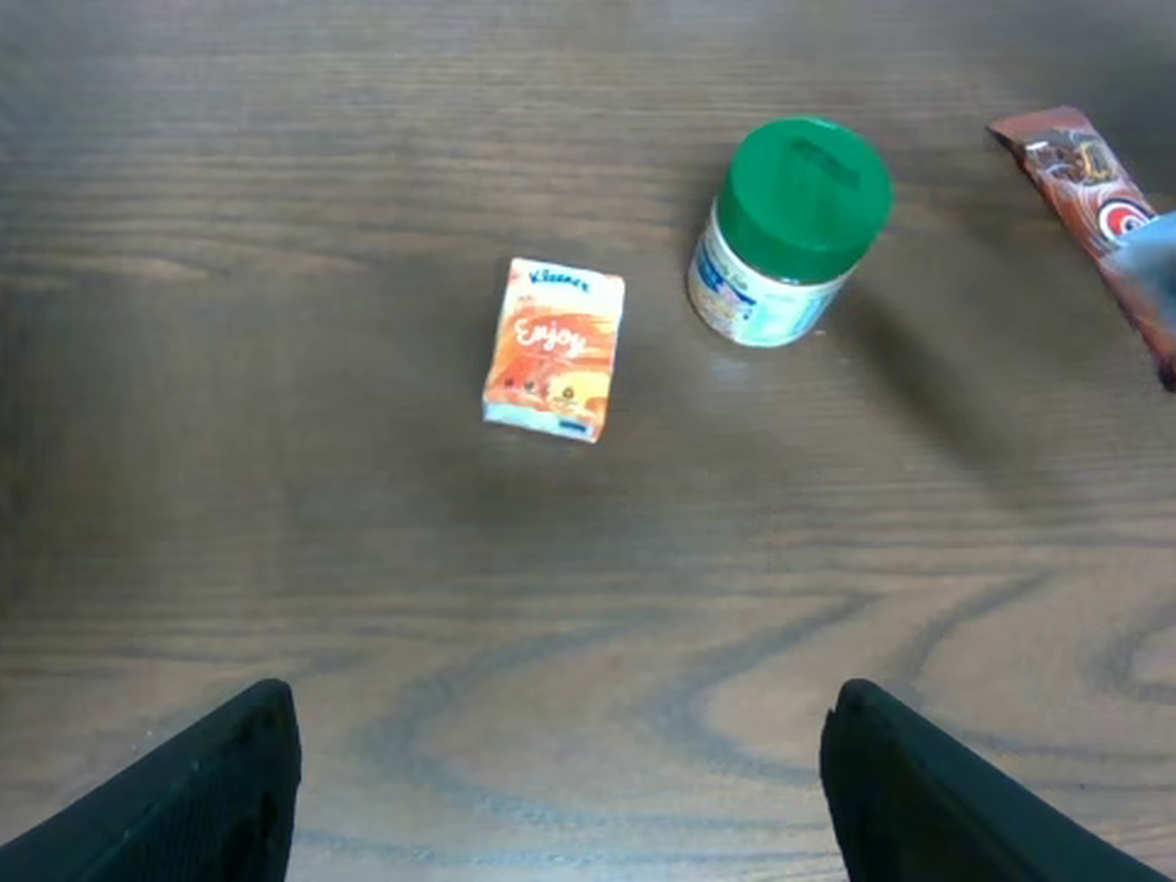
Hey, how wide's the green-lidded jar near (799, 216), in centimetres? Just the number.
6.0
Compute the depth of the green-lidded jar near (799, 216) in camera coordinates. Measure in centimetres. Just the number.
30.9
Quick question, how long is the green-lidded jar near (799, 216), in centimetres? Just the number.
9.7
